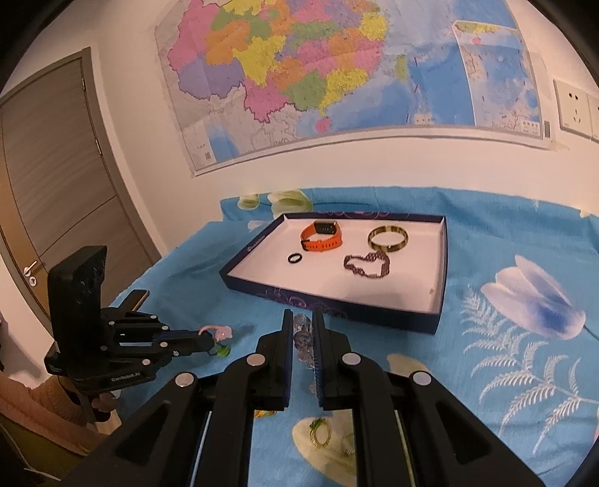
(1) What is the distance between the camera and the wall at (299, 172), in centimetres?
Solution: 47.9
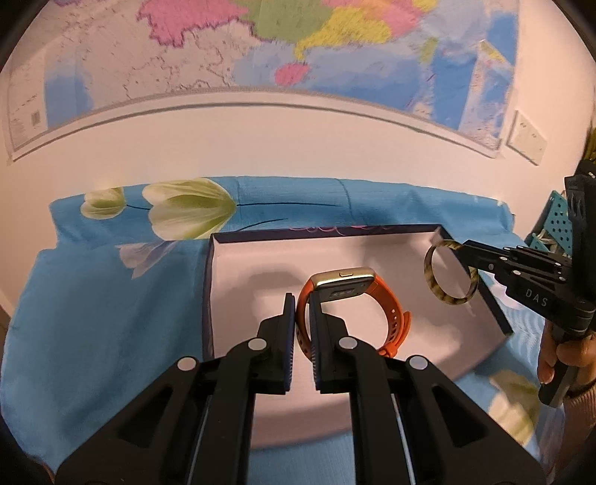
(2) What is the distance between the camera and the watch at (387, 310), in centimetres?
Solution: 13.3
